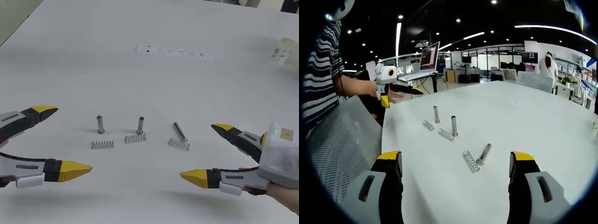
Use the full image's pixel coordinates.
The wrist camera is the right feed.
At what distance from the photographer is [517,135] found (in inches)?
9.02

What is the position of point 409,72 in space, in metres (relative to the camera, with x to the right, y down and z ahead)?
(-2.185, -1.987, 4.478)

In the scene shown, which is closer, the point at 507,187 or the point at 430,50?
the point at 507,187

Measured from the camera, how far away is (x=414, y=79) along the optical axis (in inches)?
24.61

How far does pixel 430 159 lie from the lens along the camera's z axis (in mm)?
194

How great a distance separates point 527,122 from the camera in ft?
0.893

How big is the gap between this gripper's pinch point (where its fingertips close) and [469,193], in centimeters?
7.6

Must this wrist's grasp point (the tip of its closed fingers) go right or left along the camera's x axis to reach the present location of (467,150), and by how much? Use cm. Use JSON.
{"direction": "right", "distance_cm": 3.1}

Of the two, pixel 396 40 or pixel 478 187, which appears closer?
pixel 478 187

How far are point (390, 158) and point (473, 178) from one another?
141 mm

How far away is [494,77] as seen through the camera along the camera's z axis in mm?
4197

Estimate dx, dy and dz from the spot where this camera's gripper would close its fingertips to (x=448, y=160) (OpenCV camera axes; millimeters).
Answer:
(-13, 42, 64)

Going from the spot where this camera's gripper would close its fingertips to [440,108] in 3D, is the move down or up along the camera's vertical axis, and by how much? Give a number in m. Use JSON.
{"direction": "up", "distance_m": 0.070}

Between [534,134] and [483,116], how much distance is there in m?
0.195

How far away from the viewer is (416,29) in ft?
9.169

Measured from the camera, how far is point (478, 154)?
0.194 metres

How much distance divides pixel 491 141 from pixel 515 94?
507mm

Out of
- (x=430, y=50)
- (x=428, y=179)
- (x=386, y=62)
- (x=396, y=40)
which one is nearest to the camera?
(x=428, y=179)

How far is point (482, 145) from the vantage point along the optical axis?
21.8cm

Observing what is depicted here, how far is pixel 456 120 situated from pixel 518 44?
591.1 centimetres

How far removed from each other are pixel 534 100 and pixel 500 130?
43.5 cm

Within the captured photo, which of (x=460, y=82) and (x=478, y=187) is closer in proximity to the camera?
(x=478, y=187)

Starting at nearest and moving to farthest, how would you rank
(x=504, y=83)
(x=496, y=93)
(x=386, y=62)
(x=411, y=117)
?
(x=411, y=117), (x=496, y=93), (x=504, y=83), (x=386, y=62)

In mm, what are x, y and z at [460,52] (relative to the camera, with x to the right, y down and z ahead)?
(489, -3398, 5101)

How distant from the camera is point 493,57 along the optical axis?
180.10 inches

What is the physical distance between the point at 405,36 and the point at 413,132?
4.858 meters

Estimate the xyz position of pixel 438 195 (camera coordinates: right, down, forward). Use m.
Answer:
(-0.023, 0.139, 0.116)
